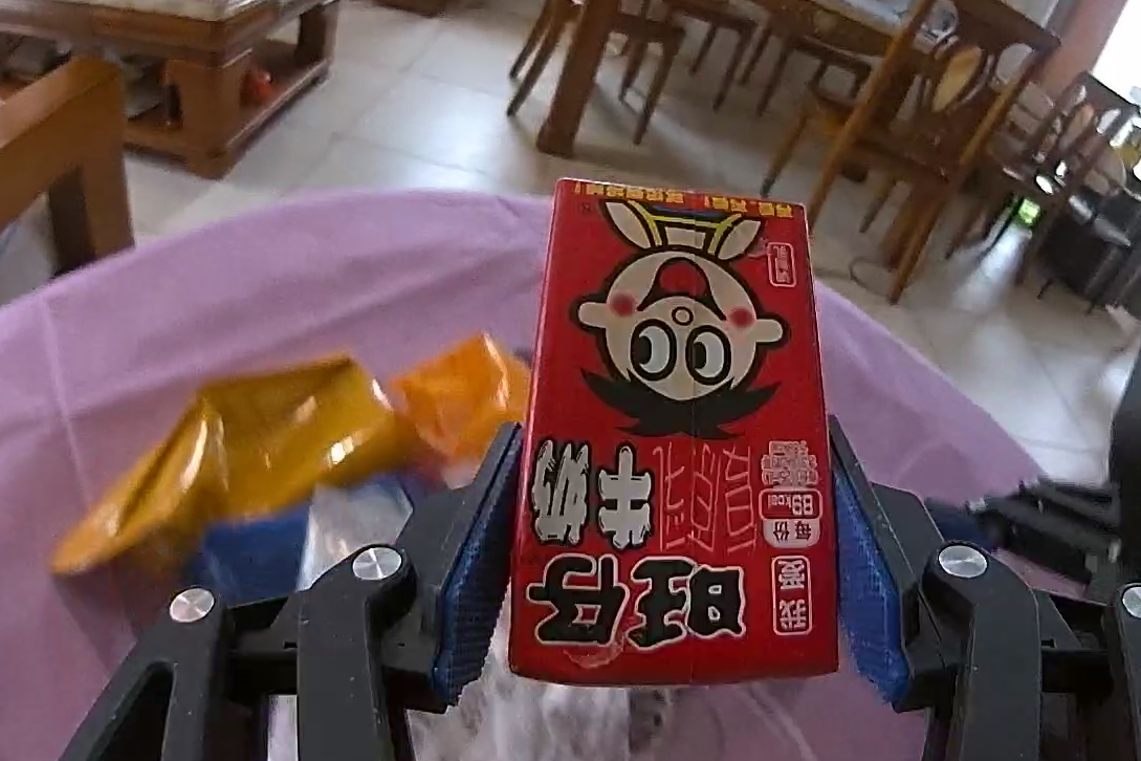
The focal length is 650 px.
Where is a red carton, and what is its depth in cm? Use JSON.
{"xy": [676, 522], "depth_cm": 10.2}
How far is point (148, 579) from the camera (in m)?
0.14
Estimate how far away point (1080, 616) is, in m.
0.07
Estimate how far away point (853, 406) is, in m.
0.33
